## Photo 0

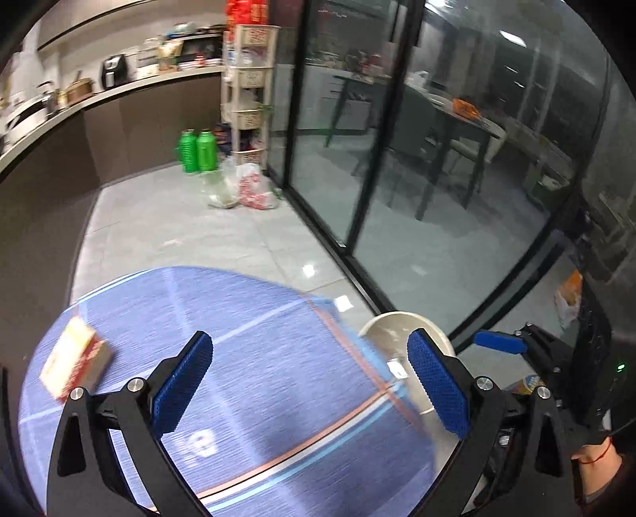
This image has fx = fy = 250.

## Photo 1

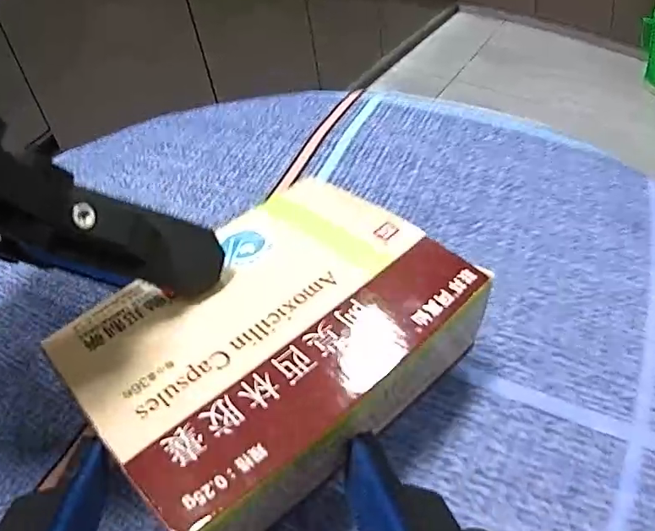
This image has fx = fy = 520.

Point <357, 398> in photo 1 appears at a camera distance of 4 in.
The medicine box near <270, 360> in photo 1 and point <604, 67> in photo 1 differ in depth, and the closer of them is the medicine box near <270, 360> in photo 1.
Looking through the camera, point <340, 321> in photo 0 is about 11 in away.
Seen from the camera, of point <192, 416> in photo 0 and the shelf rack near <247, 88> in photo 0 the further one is the shelf rack near <247, 88> in photo 0.
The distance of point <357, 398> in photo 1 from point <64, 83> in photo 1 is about 30 in.
